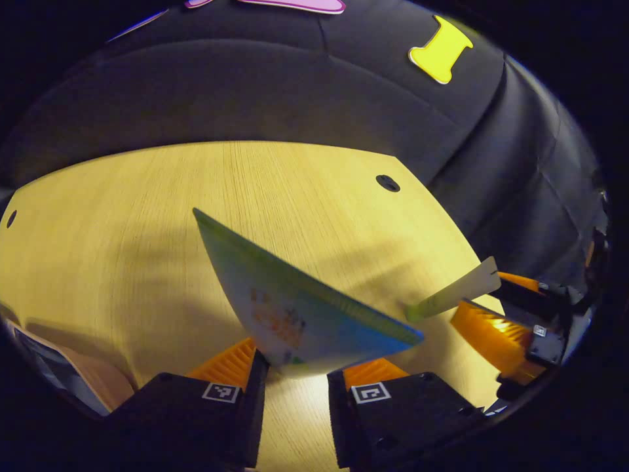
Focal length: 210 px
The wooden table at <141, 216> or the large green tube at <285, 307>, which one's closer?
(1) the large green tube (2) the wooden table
(1)
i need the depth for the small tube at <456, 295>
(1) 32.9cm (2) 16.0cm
(2)
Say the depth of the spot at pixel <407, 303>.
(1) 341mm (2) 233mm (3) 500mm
(2)
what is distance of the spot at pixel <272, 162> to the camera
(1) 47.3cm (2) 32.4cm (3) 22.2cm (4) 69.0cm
(2)
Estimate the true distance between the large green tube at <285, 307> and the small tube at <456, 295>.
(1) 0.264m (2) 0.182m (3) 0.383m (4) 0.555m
(2)
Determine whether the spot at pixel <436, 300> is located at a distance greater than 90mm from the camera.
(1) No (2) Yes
(2)
